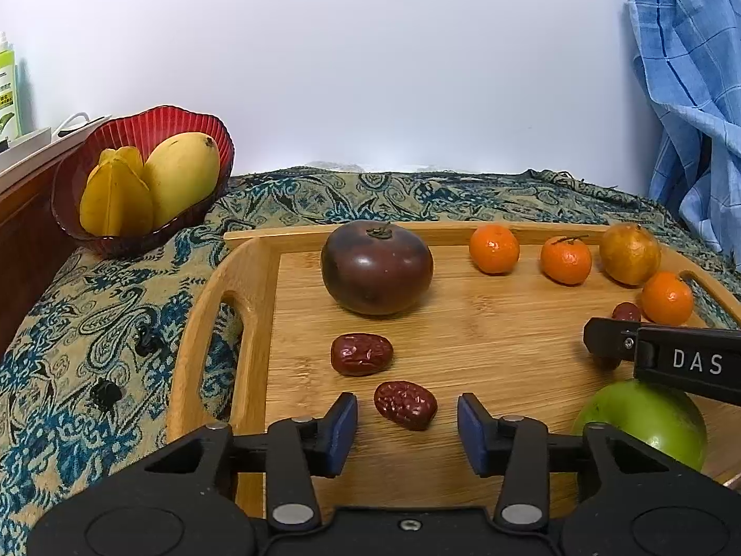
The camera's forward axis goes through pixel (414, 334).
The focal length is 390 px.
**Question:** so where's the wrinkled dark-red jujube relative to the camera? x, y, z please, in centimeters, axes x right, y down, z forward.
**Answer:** (-0.1, 4.2, 16.5)

